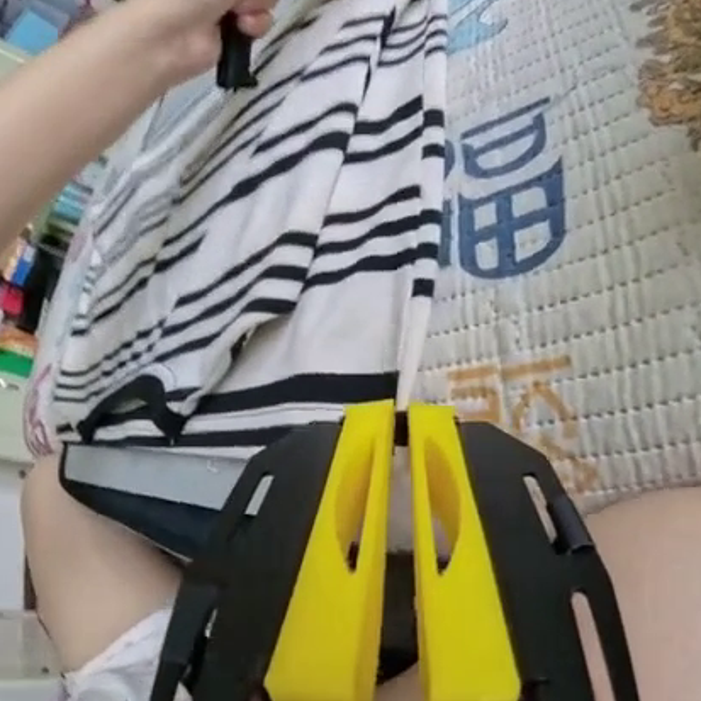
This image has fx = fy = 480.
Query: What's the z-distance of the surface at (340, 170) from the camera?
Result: About 11.2 inches from the camera.
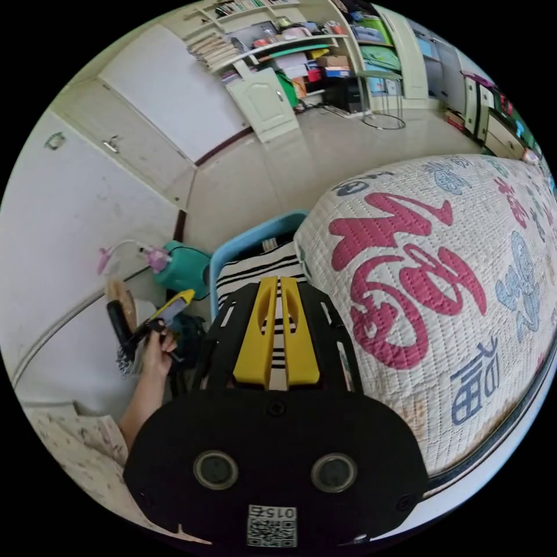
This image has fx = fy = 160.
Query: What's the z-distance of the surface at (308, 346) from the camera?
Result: About 2.8 inches from the camera.
